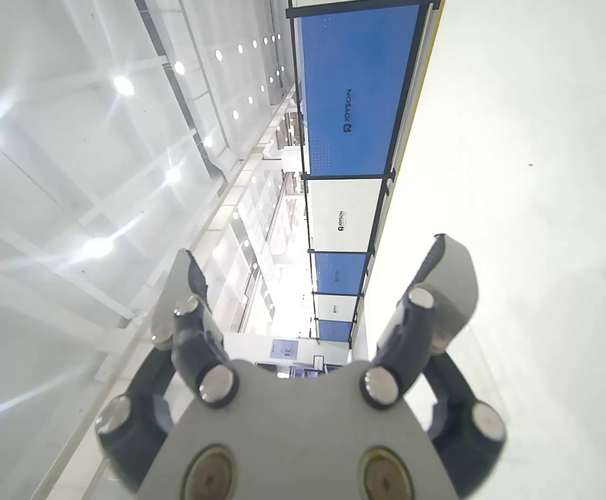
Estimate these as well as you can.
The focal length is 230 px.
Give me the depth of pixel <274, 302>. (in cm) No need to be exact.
654 centimetres

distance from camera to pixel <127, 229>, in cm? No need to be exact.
319 centimetres

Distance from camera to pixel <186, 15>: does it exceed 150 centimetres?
Yes

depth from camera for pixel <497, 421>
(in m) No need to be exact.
0.06 metres

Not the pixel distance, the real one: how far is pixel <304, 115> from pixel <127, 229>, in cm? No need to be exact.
312 centimetres

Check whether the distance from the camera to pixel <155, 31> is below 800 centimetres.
Yes

